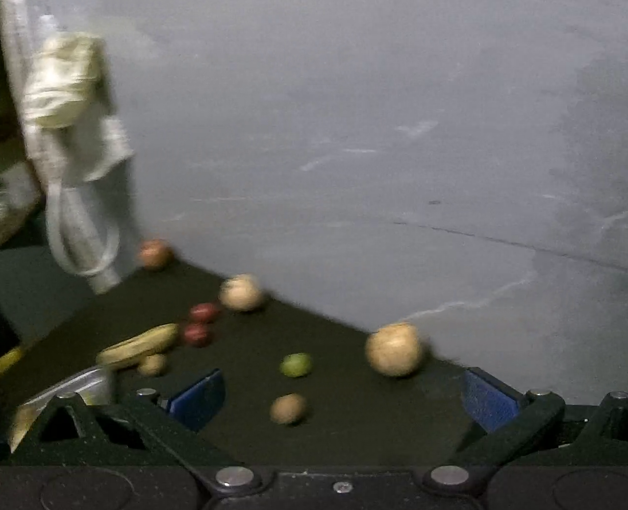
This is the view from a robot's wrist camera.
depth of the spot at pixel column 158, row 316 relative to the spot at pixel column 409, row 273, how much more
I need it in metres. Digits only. 0.214
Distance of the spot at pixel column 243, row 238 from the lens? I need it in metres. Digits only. 0.514
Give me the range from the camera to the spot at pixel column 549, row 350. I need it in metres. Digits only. 0.267
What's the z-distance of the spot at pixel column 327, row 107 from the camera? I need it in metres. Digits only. 0.307
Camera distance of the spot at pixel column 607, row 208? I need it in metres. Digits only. 0.187
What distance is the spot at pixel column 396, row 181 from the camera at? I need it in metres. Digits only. 0.299
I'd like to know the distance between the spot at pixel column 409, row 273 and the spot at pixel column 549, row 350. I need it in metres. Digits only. 0.152
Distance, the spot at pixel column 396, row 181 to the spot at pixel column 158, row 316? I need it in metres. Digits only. 0.441
